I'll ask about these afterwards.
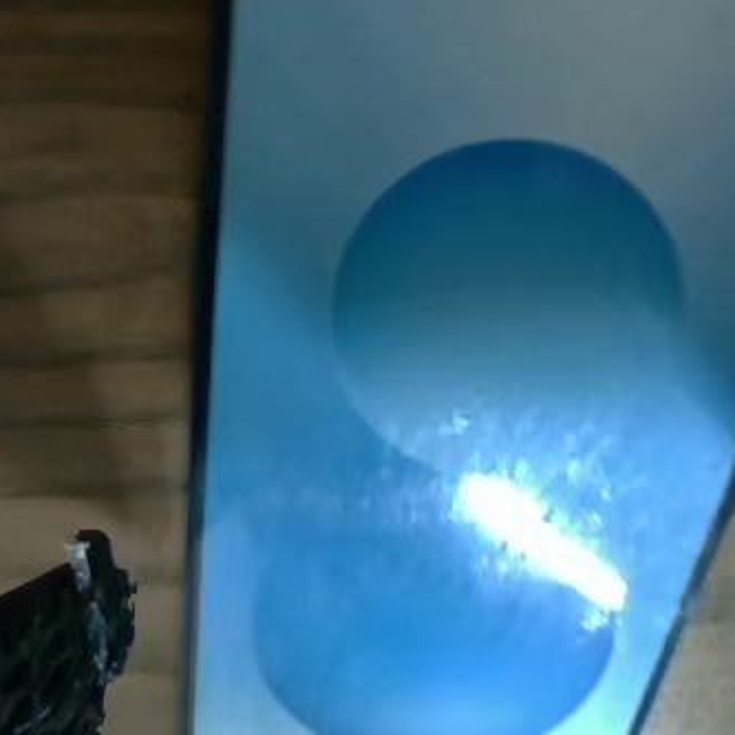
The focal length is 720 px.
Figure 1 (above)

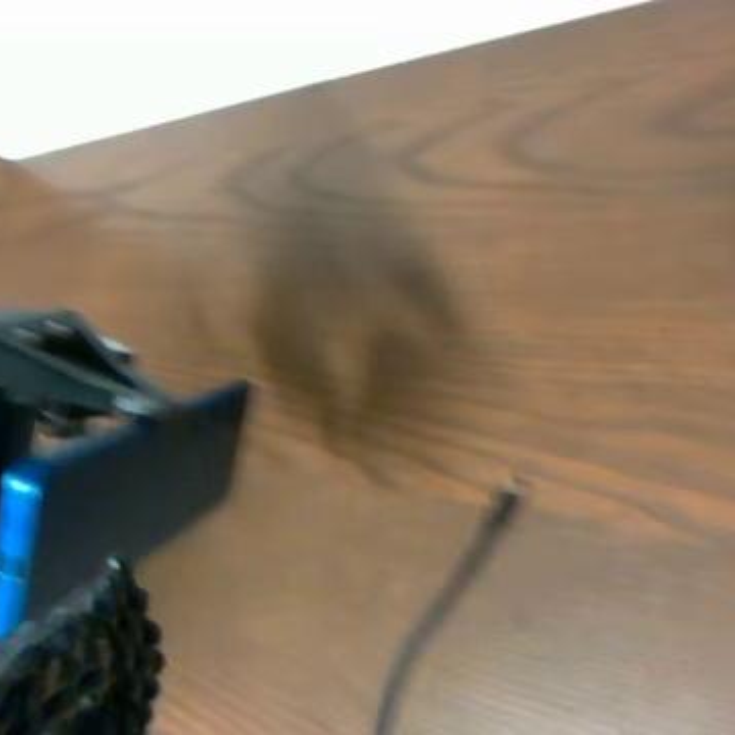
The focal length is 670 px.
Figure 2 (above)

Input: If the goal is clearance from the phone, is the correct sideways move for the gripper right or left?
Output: Right.
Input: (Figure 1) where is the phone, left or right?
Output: Right.
